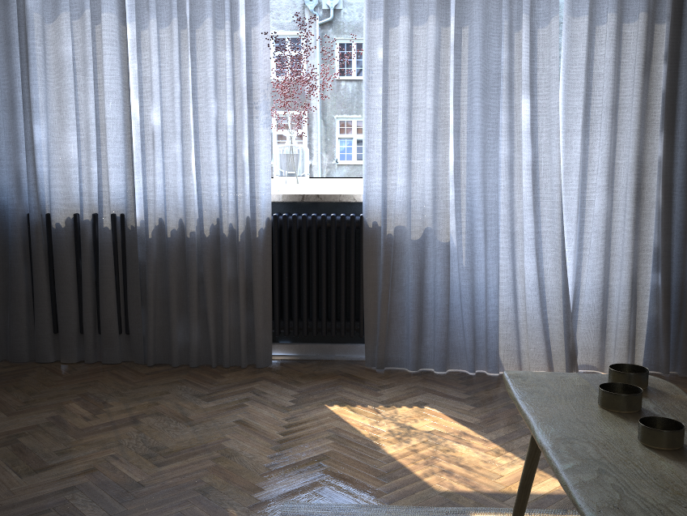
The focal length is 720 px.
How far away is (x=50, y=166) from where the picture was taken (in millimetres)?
3418

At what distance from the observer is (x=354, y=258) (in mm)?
3436

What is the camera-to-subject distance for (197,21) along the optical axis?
327cm

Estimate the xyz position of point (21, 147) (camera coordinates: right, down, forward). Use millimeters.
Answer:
(-1549, -529, 3458)

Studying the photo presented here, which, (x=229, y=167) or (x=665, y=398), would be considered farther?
(x=229, y=167)

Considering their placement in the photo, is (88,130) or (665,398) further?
(88,130)

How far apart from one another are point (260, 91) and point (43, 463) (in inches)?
73.0

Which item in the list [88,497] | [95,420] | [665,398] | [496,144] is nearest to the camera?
[665,398]

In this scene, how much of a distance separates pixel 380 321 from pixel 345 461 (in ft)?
3.68

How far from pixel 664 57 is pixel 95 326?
294 centimetres

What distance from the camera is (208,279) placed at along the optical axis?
341 cm

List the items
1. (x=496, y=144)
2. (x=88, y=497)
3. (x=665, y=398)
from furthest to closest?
(x=496, y=144), (x=88, y=497), (x=665, y=398)

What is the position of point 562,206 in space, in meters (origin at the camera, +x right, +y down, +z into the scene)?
(1.01, -0.23, 3.32)

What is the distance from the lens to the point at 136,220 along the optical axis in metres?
3.41

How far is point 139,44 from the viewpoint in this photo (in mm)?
3295

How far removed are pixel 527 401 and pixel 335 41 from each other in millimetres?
2780

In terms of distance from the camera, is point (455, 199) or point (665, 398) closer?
point (665, 398)

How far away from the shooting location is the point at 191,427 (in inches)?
105

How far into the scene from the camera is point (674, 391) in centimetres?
132

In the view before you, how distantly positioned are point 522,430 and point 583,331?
3.10 ft

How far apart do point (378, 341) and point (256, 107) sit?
1228 millimetres

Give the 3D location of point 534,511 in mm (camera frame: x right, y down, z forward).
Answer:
(537, 712, 1996)

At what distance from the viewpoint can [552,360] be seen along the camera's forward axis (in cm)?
333
